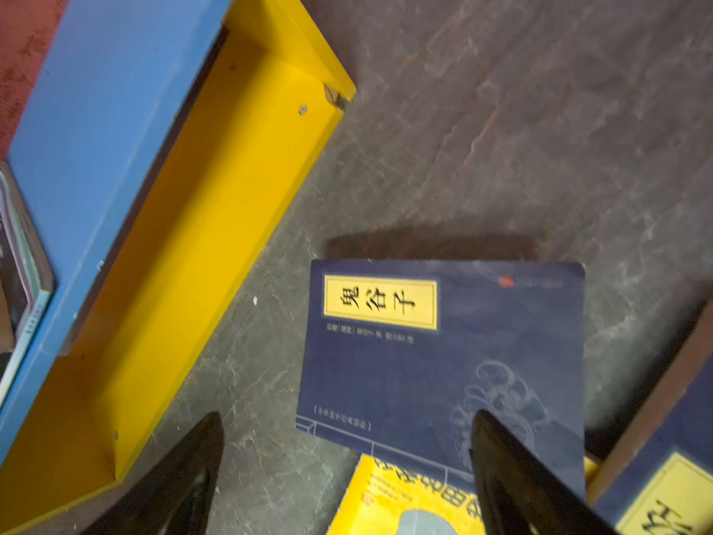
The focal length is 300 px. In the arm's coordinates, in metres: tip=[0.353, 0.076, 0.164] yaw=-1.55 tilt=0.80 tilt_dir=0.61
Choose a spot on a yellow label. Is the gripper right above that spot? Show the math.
Yellow label: pixel (381, 302)
Going straight down, the gripper lands at: (431, 370)
Offset right in the image ≈ -0.034 m
Offset up in the image ≈ 0.043 m
Image right, in the arm's axes = (cos(yaw), sin(yaw)) = (cos(-1.55), sin(-1.55)) = (0.021, -1.000)
Image up, in the arm's axes = (-sin(yaw), cos(yaw)) = (1.000, 0.021)
Move = offset right × image right + offset up × image up = -0.034 × (0.021, -1.000) + 0.043 × (1.000, 0.021) = (0.042, 0.035) m
Target = tip + move = (0.353, 0.076) + (0.042, 0.035) = (0.395, 0.111) m
Length of the move = √(0.042² + 0.035²) = 0.055 m
Lined up (within 0.02 m)? 0.055 ≥ 0.02, so no
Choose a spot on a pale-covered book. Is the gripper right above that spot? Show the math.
Pale-covered book: pixel (8, 232)
Going straight down, the gripper lands at: (431, 370)
Offset right in the image ≈ -0.296 m
Offset up in the image ≈ 0.094 m
Image right, in the arm's axes = (cos(yaw), sin(yaw)) = (cos(-1.55), sin(-1.55)) = (0.021, -1.000)
Image up, in the arm's axes = (-sin(yaw), cos(yaw)) = (1.000, 0.021)
Move = offset right × image right + offset up × image up = -0.296 × (0.021, -1.000) + 0.094 × (1.000, 0.021) = (0.088, 0.298) m
Target = tip + move = (0.353, 0.076) + (0.088, 0.298) = (0.441, 0.374) m
Length of the move = √(0.088² + 0.298²) = 0.311 m
Lined up (within 0.02 m)? 0.311 ≥ 0.02, so no
